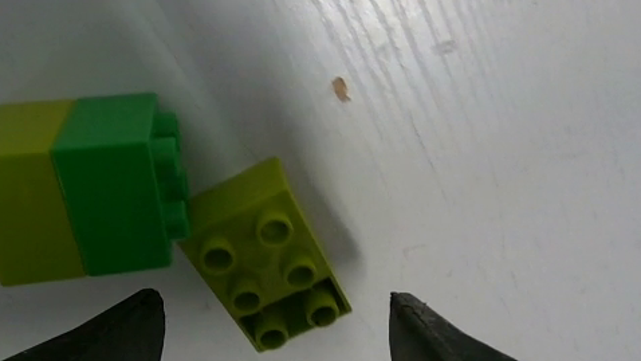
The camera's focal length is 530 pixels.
If you scanned the image starting at its left edge, which would you reach last, the green lego near column 254, row 248 or the yellow-green brick near column 3, row 168? Answer: the green lego
If the arm must stay on the far side of the yellow-green brick near column 3, row 168 from the green lego near column 254, row 248, which side of the yellow-green brick near column 3, row 168 should it be on, right or left? Answer: left
